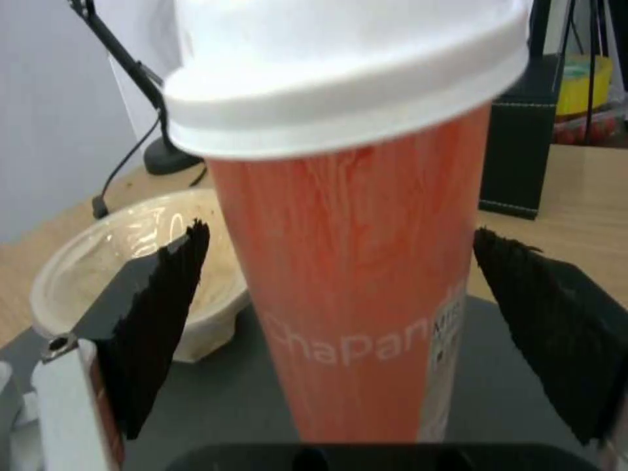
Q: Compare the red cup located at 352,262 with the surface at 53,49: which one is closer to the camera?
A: I'd say the red cup located at 352,262.
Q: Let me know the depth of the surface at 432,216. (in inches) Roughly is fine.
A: Approximately 3 in.
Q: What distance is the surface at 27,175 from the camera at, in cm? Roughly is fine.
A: About 82 cm.
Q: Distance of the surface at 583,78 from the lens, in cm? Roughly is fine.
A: Maybe 55 cm.
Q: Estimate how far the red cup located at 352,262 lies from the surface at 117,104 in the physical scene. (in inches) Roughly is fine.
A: Looks like 45 in.
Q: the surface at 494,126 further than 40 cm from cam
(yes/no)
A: no
